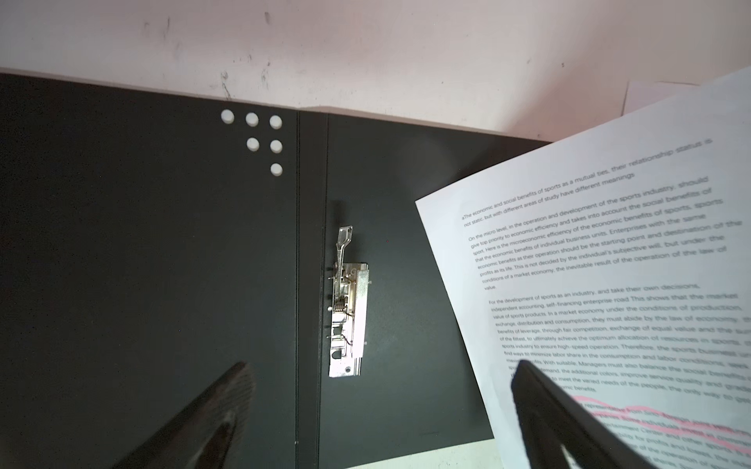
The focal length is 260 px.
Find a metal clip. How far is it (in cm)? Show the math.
Pixel: (349, 309)
Opposite edges: (332, 301), (366, 303)
Span in the image = √((366 - 332)² + (303 - 301)²) = 34 px
Physical span ≈ 2.8 cm
Depth = focal length × physical span / span in the image = 260 × 2.8 / 34 = 21.4 cm
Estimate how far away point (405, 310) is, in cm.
23.4
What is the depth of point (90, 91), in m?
0.153
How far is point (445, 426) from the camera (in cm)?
28.0
